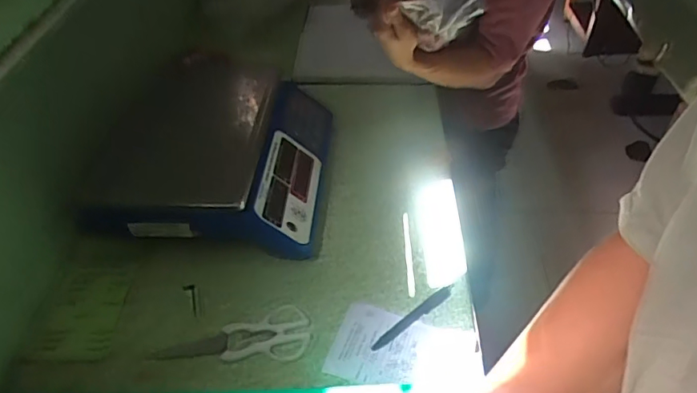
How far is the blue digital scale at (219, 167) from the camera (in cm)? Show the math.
Edges: (79, 185), (323, 219)
True size across the line of sight ≈ 38.9 cm
Size in the image = √((323 - 79)² + (219 - 185)²) = 246 px
Focal length ≈ 510 px
Distance = focal length × true size / size in the image = 510 × 38.9 / 246 = 80.6 cm
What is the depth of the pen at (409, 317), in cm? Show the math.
Edges: (371, 350), (452, 286)
True size across the line of sight ≈ 13.2 cm
Size in the image = √((452 - 371)² + (350 - 286)²) = 103 px
Distance = focal length × true size / size in the image = 510 × 13.2 / 103 = 65.4 cm
